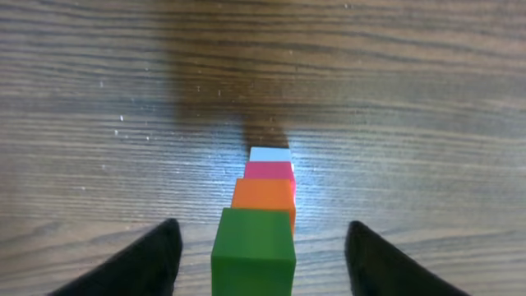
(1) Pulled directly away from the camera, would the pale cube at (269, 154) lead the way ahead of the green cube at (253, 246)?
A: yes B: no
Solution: A
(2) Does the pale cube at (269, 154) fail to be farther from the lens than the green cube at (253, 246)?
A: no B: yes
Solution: A
